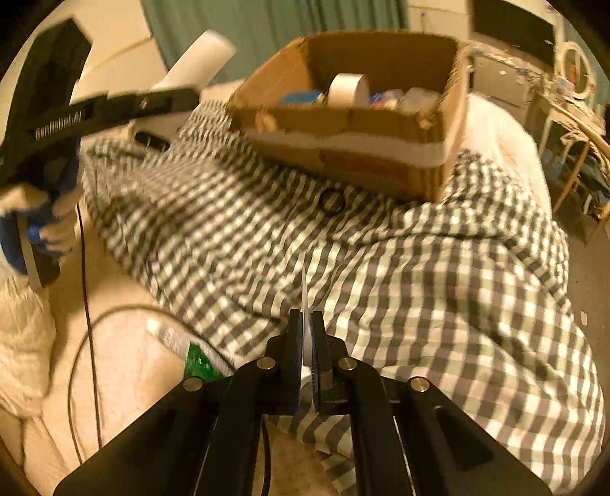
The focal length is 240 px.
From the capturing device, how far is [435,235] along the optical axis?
0.687 ft

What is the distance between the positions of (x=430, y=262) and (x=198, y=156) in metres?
0.423

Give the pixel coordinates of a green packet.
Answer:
(198, 364)

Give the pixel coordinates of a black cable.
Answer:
(86, 305)

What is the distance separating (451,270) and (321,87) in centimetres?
39.5

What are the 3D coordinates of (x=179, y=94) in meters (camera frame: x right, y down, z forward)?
(-0.082, -0.106, 0.112)

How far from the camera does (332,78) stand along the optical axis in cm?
33.3

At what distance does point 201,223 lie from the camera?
291 mm

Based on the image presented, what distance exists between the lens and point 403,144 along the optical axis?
0.177 metres

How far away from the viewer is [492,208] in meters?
0.216

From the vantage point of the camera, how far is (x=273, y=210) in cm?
32.1

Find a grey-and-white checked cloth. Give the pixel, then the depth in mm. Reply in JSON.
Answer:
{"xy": [439, 290], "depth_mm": 170}

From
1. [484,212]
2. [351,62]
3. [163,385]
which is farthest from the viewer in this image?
[351,62]

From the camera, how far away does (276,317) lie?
0.738 feet

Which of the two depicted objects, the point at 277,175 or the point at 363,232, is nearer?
the point at 363,232

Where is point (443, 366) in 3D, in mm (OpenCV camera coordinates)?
(95, 76, 128)

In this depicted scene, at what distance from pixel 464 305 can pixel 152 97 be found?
26.7cm

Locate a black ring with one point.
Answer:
(333,201)

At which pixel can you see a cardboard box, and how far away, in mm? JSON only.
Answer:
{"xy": [343, 153], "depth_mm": 233}

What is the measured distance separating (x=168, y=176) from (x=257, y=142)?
179mm

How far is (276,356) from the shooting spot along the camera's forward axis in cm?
8.8

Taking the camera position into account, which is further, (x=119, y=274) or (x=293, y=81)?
(x=293, y=81)
